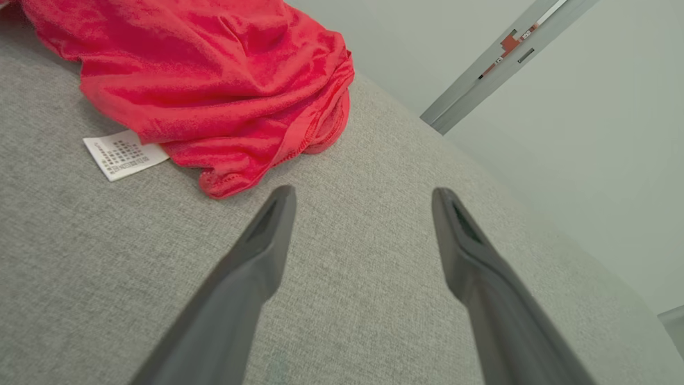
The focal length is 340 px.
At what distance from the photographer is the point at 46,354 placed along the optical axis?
0.126 metres

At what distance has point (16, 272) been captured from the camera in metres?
0.133

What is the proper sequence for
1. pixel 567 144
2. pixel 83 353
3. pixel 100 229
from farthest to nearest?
1. pixel 567 144
2. pixel 100 229
3. pixel 83 353

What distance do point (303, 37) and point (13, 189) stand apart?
255 mm

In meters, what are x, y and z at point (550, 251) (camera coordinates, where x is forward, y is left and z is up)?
(0.421, -0.264, -0.074)

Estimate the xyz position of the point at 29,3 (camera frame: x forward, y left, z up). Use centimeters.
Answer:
(15.5, 15.0, 9.1)

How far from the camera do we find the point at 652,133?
2.223ft

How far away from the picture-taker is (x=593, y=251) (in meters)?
0.910

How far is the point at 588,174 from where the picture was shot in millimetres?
768

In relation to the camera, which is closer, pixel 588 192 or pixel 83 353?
pixel 83 353

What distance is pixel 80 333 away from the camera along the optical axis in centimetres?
13.5

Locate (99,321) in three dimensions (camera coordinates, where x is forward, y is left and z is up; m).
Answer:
(0.140, 0.099, -0.053)

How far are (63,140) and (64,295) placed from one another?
77 mm

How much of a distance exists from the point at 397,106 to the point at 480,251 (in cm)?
36.6

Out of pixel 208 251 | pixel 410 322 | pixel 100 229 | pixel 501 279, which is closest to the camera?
pixel 501 279

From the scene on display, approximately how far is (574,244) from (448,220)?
1.769 feet

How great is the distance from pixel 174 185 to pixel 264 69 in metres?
0.130

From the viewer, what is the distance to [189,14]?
0.232 meters

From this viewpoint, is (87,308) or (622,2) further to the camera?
(622,2)

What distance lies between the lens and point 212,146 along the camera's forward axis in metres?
0.191

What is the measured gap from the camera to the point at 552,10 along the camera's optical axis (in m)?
0.580

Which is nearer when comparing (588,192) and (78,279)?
(78,279)

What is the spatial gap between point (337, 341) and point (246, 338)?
0.419ft
